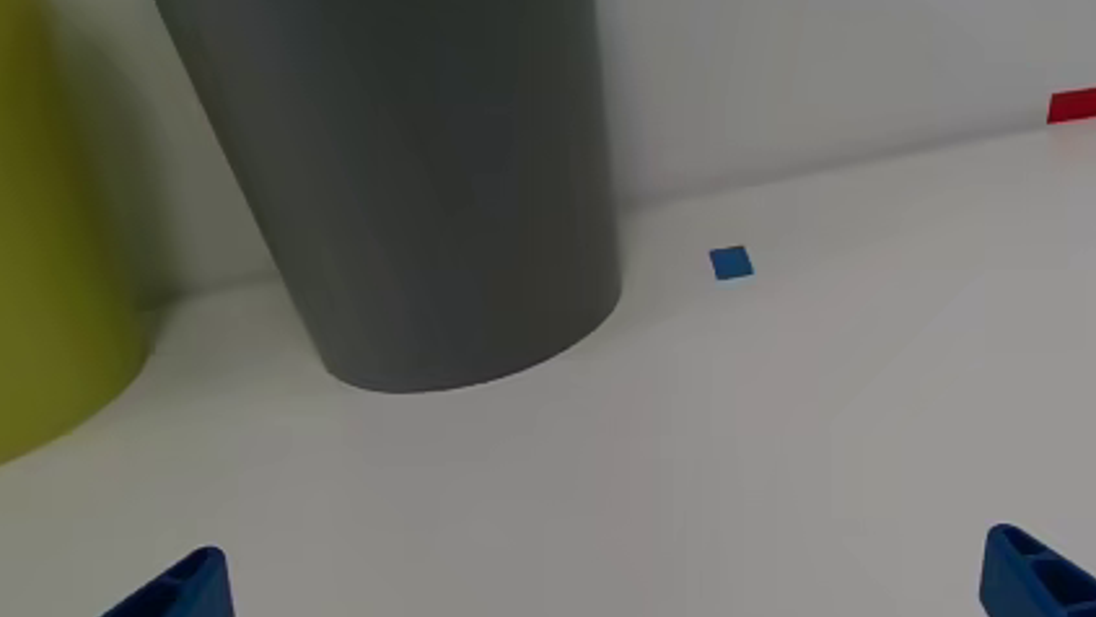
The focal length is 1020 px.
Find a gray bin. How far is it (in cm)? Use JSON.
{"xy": [410, 89], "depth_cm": 38.8}
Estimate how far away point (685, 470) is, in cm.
36.6
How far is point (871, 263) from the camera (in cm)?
49.2
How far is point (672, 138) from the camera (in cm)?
60.8
